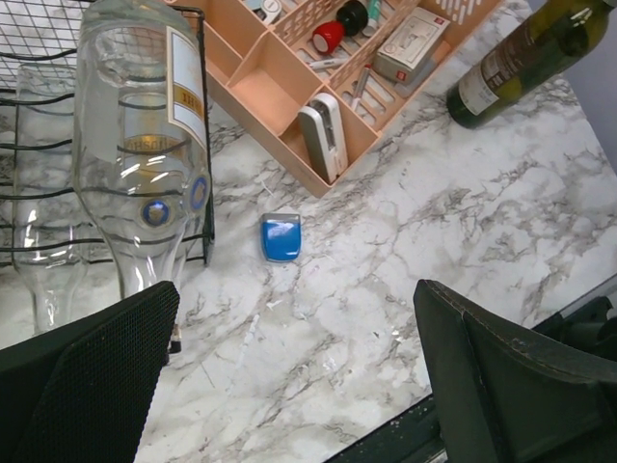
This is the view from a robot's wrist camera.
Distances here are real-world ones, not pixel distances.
The Euclidean distance from the spot at pixel x=192, y=273 to the spot at pixel x=85, y=433 measures 36.4 centimeters.
The Euclidean distance from the spot at pixel x=170, y=121 to the spot at pixel x=457, y=101 measures 43.6 centimeters.
The Euclidean distance from the spot at pixel x=106, y=427 to the spot at pixel x=478, y=226 measures 55.3 centimeters.
Looking at the spot at pixel x=106, y=427 and the spot at pixel x=457, y=101, the one further back is the spot at pixel x=457, y=101.
The distance from the camera to the spot at pixel x=170, y=121 comes out to 27.6 centimeters.
